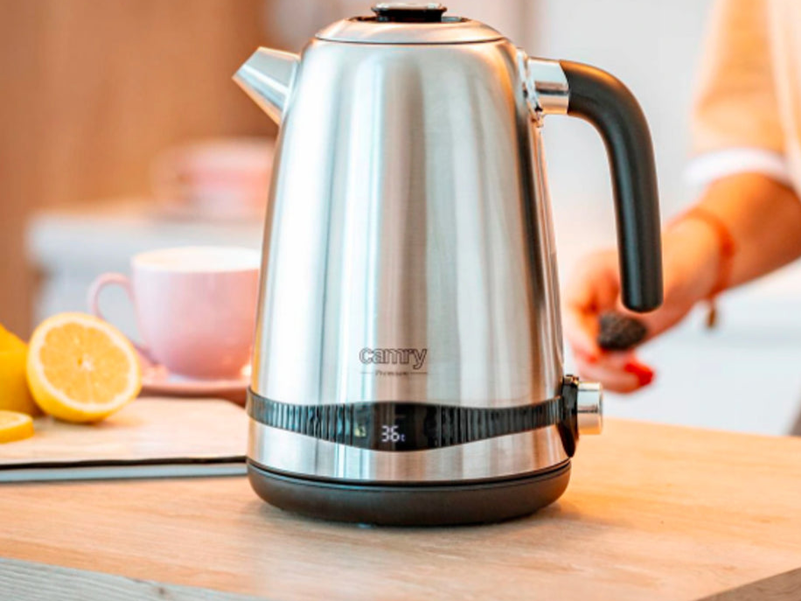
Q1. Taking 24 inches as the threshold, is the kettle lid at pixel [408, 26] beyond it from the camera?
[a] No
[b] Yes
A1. b

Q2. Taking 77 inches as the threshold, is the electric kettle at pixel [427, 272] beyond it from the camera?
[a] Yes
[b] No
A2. b

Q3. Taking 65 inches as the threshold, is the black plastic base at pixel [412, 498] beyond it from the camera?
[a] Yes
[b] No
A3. b

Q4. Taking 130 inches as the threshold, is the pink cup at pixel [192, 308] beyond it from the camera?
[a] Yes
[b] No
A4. b

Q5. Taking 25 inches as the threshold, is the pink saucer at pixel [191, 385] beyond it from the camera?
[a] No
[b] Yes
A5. b

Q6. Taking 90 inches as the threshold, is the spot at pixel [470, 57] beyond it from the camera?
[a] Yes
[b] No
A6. b

